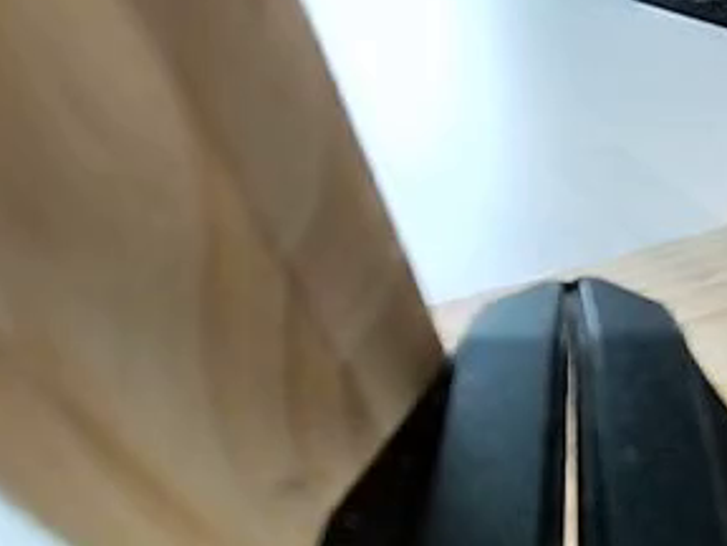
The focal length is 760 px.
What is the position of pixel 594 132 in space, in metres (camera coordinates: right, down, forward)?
(0.120, -0.074, 0.388)

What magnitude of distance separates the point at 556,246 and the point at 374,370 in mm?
219

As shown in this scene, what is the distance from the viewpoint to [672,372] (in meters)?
0.07

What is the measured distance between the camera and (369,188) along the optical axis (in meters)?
0.08

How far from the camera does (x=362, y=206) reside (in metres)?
0.08

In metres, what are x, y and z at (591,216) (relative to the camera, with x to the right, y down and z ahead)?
(0.094, -0.024, 0.309)

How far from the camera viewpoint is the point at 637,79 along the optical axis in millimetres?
450

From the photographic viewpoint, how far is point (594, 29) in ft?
1.83

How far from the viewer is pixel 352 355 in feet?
0.28

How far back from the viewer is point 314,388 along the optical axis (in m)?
0.09

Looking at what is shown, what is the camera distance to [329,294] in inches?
3.23

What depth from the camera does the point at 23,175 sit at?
7.4 cm

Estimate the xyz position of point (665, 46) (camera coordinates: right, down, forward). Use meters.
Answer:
(0.206, -0.158, 0.500)
